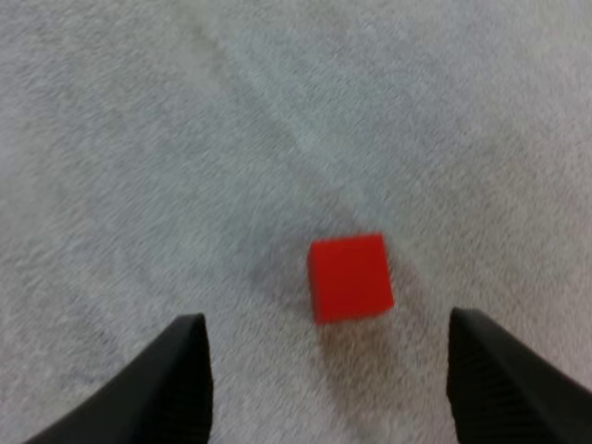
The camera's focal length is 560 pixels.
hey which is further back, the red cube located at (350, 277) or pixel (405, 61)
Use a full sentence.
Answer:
Of the red cube located at (350, 277) and pixel (405, 61), the one with the larger depth is pixel (405, 61).
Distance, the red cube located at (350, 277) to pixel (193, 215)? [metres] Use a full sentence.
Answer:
In the real scene, the red cube located at (350, 277) and pixel (193, 215) are separated by 0.096 metres, point to point.
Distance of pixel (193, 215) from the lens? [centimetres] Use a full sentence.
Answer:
Measured from the camera, pixel (193, 215) is 30.7 centimetres away.
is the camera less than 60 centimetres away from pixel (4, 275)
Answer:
Yes.
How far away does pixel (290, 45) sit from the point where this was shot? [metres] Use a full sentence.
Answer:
Pixel (290, 45) lies at roughly 0.330 metres from the camera.
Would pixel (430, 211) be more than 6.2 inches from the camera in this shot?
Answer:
Yes.
